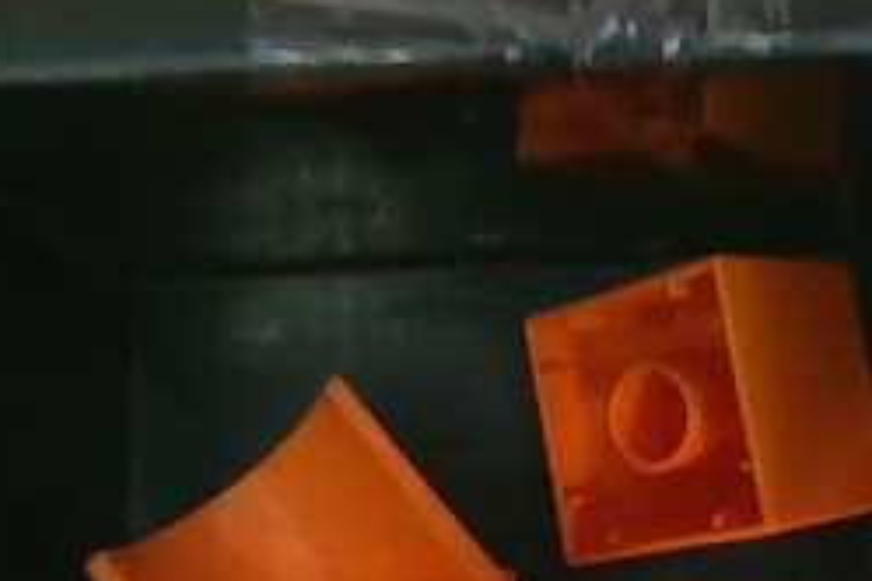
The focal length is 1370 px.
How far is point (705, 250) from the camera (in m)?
0.177
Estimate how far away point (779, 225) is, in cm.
16.6
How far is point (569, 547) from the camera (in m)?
0.169
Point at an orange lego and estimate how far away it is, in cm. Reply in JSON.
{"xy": [709, 390], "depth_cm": 16.1}
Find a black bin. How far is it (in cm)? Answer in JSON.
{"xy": [61, 239], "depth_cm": 15.3}
